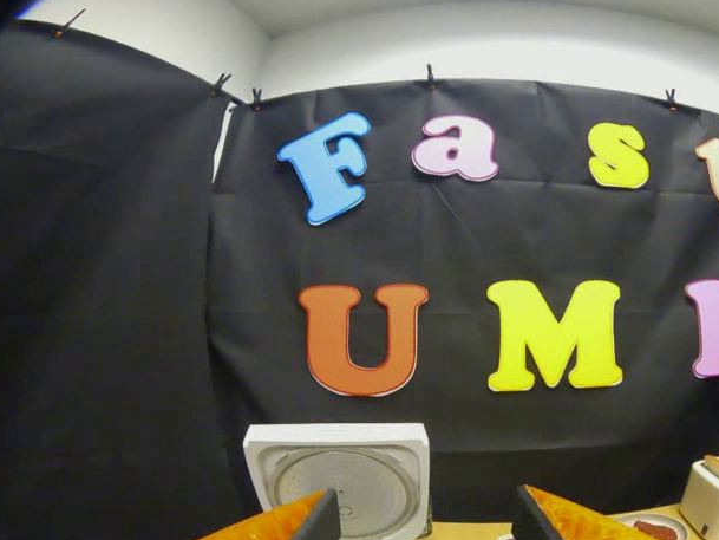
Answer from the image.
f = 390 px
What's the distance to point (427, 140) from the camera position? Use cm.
91.0

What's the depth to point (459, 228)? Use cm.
84.7

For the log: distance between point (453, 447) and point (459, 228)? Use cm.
56.3

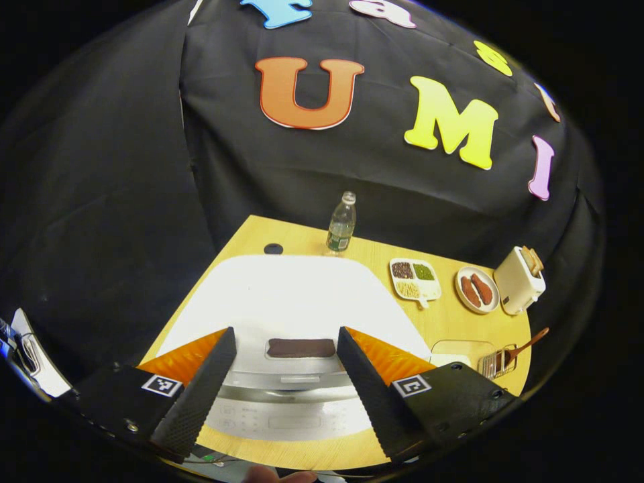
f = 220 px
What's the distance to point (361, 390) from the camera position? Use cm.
8.8

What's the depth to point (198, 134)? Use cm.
49.5

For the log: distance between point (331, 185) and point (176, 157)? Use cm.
48.2

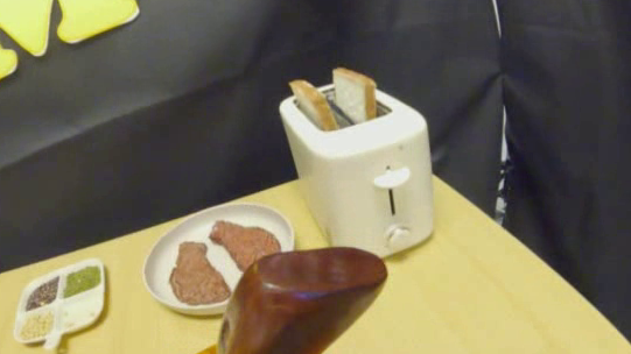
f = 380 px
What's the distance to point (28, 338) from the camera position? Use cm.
34.3

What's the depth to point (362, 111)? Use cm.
42.4

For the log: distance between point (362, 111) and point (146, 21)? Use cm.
42.2

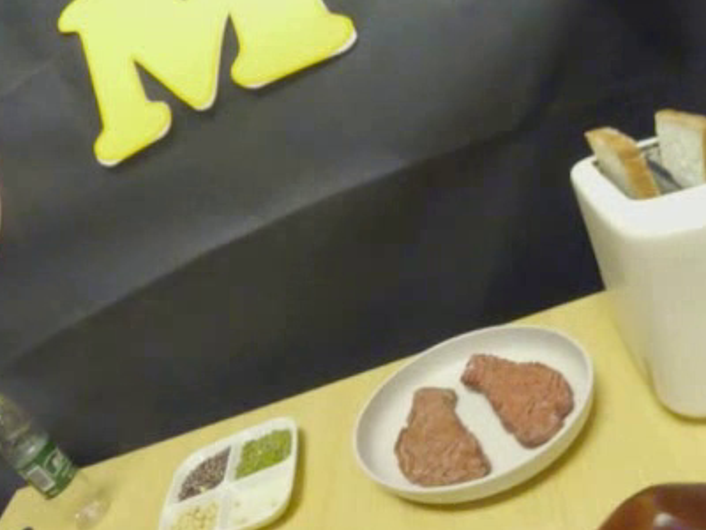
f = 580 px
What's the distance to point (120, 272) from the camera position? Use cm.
71.9

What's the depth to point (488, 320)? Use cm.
69.1

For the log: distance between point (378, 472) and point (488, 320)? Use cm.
33.6

